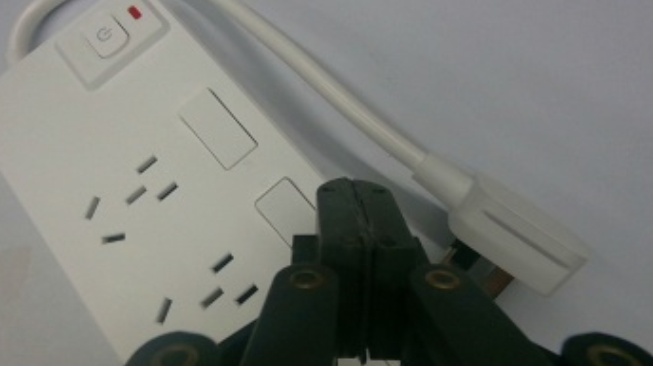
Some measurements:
[request] Where should a text box go to avoid covering the switch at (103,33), right or left?
(1) left (2) right
[reply] (2)
[request] In which direction, left or right, would the power strip travel across the frame if it were taken away from the middle?
(1) right (2) left
[reply] (2)
